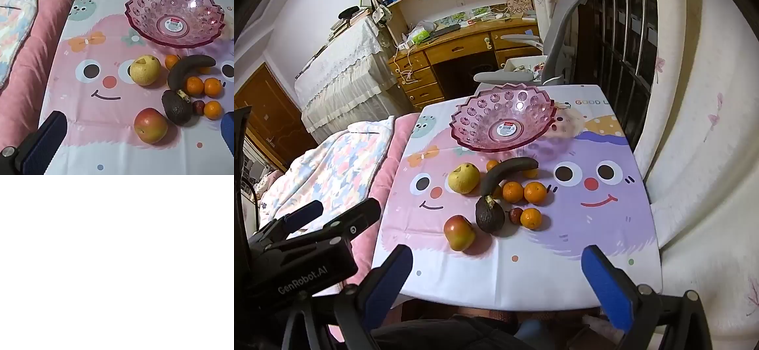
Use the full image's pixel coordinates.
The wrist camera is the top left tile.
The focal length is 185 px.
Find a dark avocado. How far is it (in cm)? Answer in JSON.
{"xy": [177, 106], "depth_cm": 34.6}
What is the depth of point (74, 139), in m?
0.35
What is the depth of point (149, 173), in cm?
31.8
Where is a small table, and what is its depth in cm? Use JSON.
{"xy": [113, 169], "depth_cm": 32.1}
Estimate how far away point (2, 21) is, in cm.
73.1
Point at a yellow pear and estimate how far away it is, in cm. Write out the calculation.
Position in the image: (145, 69)
Opposite edges: (133, 81), (158, 59)
Size in pixels = √((158 − 133)² + (81 − 59)²) = 33 px
Real size ≈ 7.1 cm
Distance = focal length × real size ÷ size in pixels = 185 × 7.1 ÷ 33 = 39.8 cm
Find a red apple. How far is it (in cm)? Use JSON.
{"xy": [150, 125], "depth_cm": 32.2}
